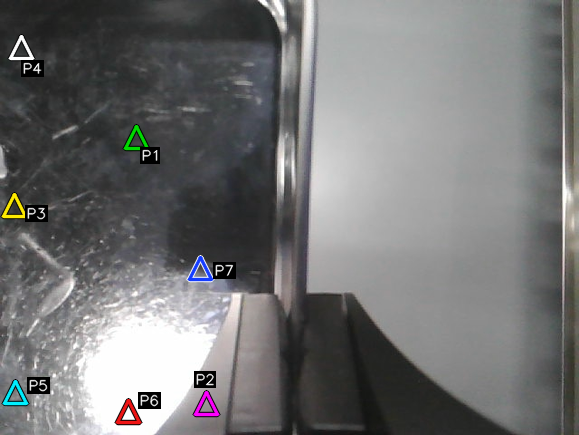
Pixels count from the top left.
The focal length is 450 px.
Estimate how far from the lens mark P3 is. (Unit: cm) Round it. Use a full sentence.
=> From the lens, mark P3 is about 16 cm away.
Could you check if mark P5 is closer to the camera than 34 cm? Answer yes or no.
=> yes
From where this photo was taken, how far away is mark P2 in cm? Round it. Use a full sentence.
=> Looking through the camera, mark P2 is about 7 cm away.
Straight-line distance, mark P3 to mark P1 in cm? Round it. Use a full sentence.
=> The straight-line distance between mark P3 and mark P1 is 5 cm.
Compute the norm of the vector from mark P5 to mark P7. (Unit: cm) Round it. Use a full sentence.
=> The distance separating mark P5 and mark P7 is roughly 8 cm.
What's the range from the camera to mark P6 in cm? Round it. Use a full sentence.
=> From the viewpoint of this photo, mark P6 is 16 cm away.
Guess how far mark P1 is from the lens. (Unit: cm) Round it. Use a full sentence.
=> In camera coordinates, mark P1 has a depth of 16 cm.
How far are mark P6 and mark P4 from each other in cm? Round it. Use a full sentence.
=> In the real scene, mark P6 and mark P4 are separated by 13 cm, point to point.
